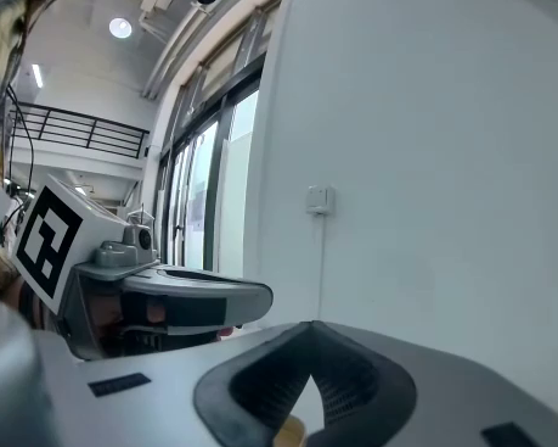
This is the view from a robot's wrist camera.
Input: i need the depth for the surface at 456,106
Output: 0.29 m
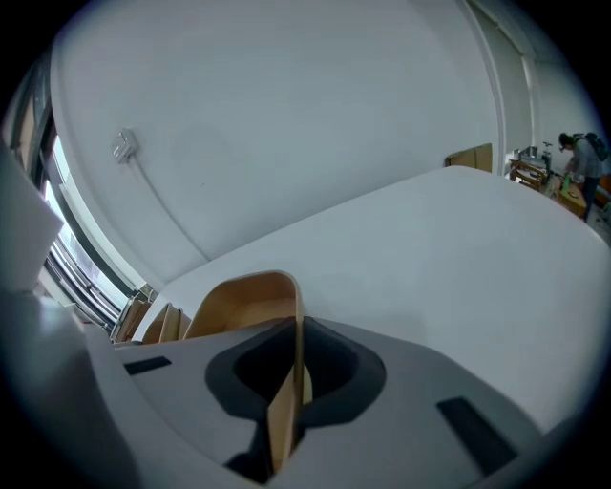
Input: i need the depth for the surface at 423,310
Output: 0.14 m
